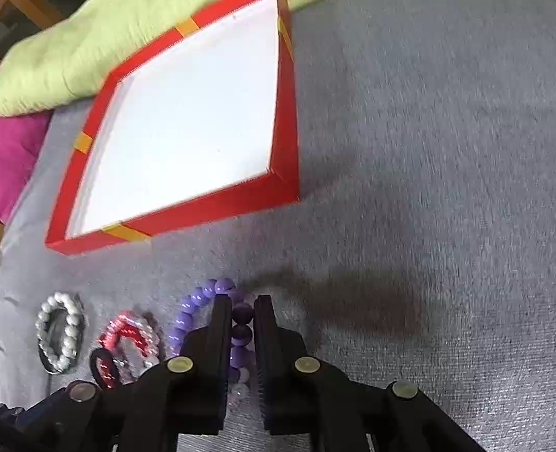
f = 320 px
Ranking point (10, 401) and point (343, 153) by depth, the farther comes out as point (10, 401).
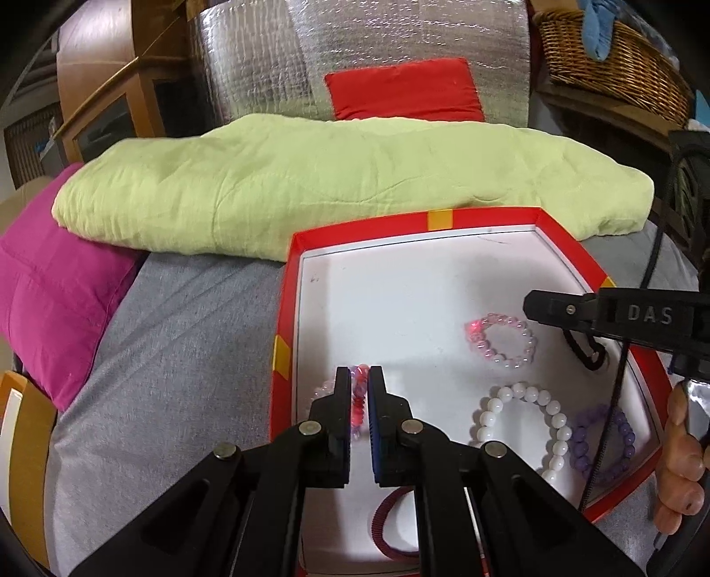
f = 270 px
Ranking point (199, 288) and point (349, 122) by depth, the farther comes out as point (349, 122).
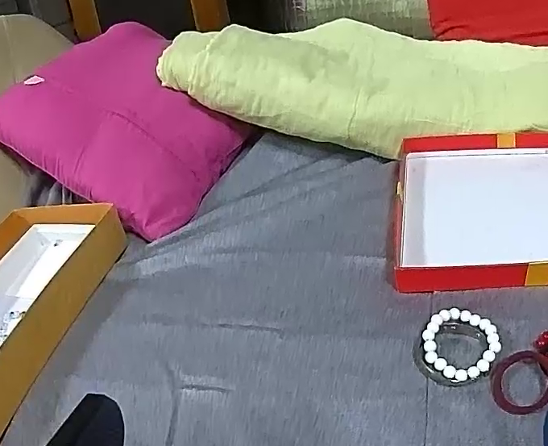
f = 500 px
Ranking point (258, 4) and point (162, 118) by depth, the farther comes out as point (258, 4).
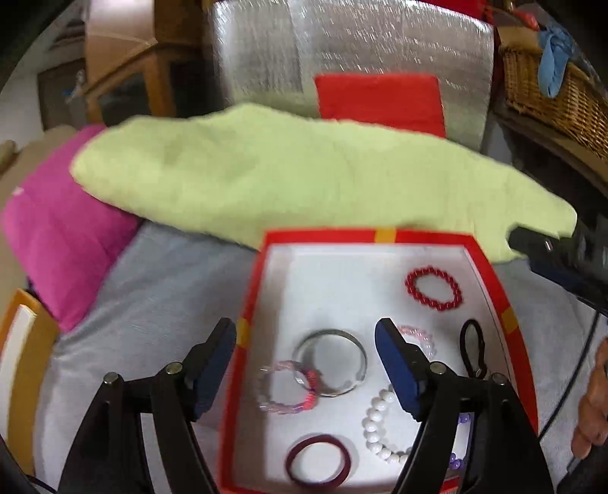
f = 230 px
Ranking point (344, 416) and point (427, 370) by depth, the farther comes out as point (344, 416).
